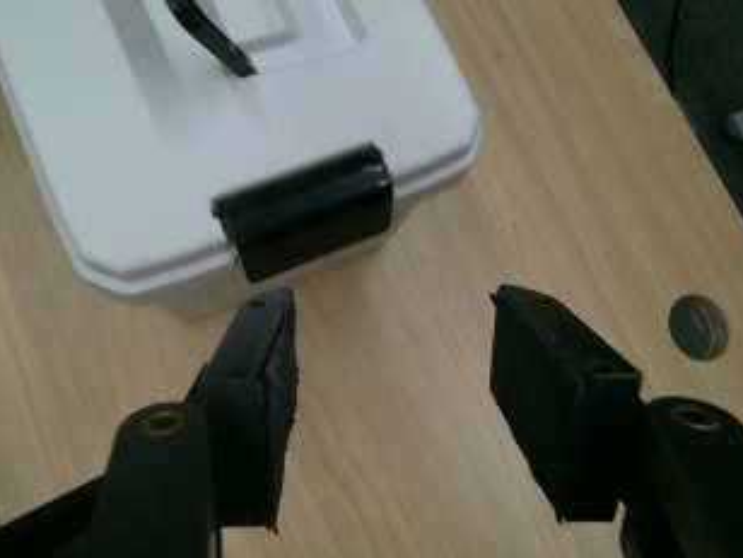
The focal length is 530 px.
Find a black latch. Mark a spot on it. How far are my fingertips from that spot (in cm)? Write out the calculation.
Where the fingertips would meet: at (392, 320), depth: about 11.2 cm
Black latch: at (307, 223), depth: about 20.3 cm
Ahead = object depth - fingertip depth = 20.3 - 11.2 = 9.1 cm
Right of the fingertips: about -2.6 cm
Down from the fingertips: about -3.2 cm
Distance = sqrt(ahead^2 + right^2 + down^2) = sqrt(9.1^2 + (-2.6)^2 + (-3.2)^2) = 10.0 cm
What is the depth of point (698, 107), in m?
1.194
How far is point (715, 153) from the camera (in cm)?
117.1
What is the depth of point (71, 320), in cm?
31.7
